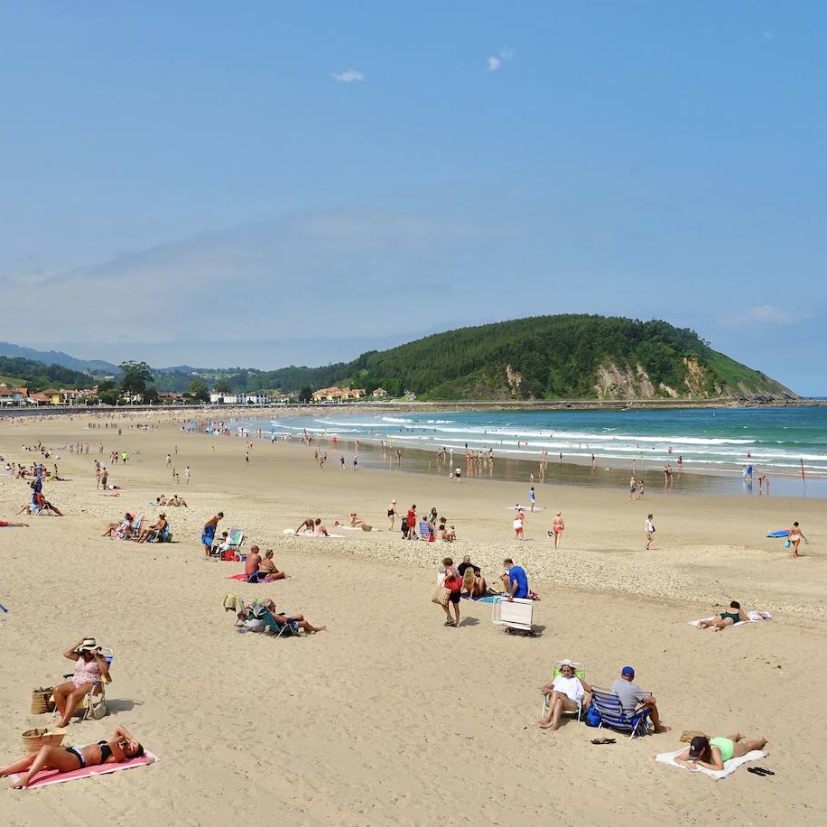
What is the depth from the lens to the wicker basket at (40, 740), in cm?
627.3
